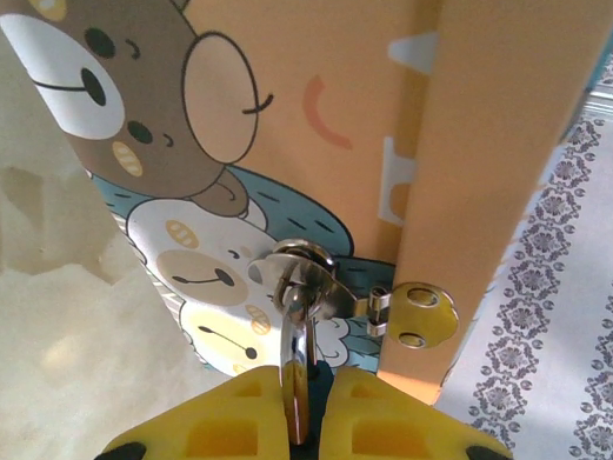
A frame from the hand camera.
<question>Could you tell me how far apart the spot at pixel (x=220, y=168) and the spot at pixel (x=137, y=381) really are? Reply in plain English.</question>
<answer>It's about 10.9 cm.</answer>
<question>Could you tell me how far apart the spot at pixel (x=570, y=434) and the spot at pixel (x=472, y=370) really are? Reply in plain English.</question>
<answer>It's about 14.7 cm.</answer>
<question>Could you tell me how far apart the spot at pixel (x=404, y=264) and the spot at pixel (x=597, y=271) really are? Reply in plain English.</question>
<answer>It's about 73.5 cm.</answer>
<question>Can you tell how far the spot at pixel (x=472, y=370) is from the camera? Reply in plain English.</question>
<answer>Around 67.7 cm.</answer>
